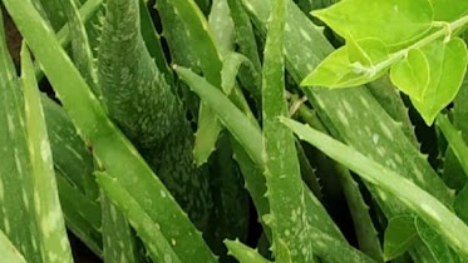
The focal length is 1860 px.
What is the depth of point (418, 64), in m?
0.77
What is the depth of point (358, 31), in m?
0.78
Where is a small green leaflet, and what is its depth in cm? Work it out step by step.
Location: (380, 15)
Opposite edges: (313, 14), (432, 14)
Size in the image = 432 − 313 = 119 px
True size ≈ 5.0 cm
Distance from the camera = focal length × true size ÷ size in the image = 1860 × 5.0 ÷ 119 = 78.2 cm
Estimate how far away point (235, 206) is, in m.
1.03
